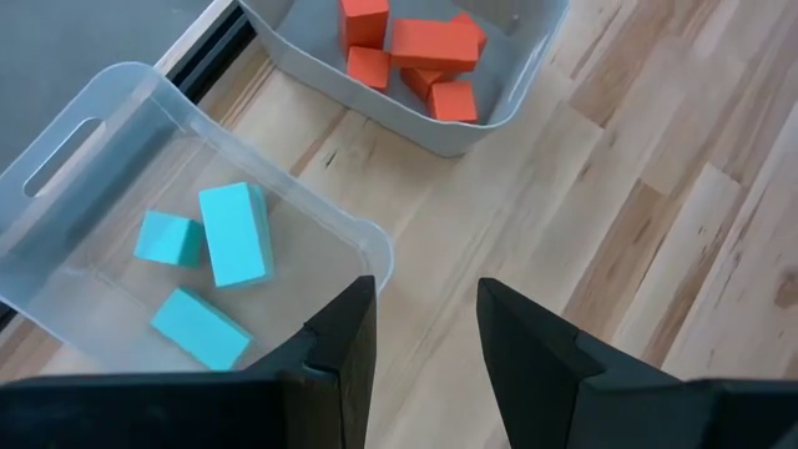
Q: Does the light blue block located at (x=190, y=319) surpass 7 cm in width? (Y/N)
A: N
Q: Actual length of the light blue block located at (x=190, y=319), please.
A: 5.9 cm
